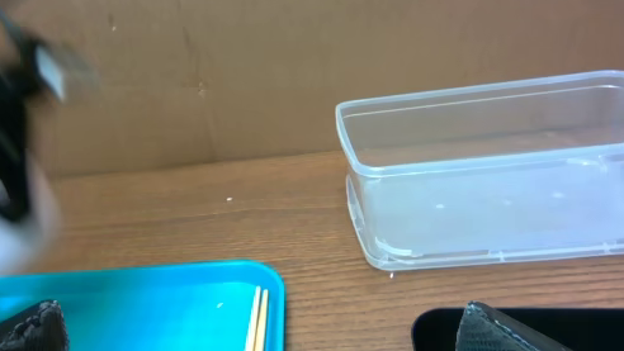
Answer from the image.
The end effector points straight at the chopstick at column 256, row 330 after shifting zero centimetres left and eighteen centimetres down.
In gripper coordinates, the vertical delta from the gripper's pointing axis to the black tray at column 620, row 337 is twelve centimetres down.
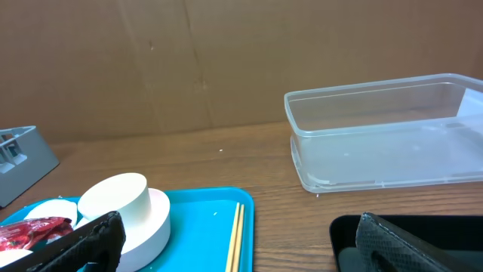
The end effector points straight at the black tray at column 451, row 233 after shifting twenty-two centimetres right and twelve centimetres down.
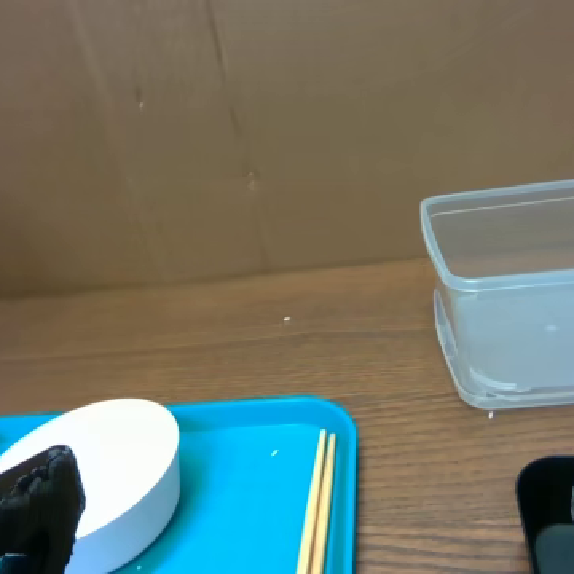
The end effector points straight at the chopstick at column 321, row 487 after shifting zero centimetres left and eighteen centimetres down.
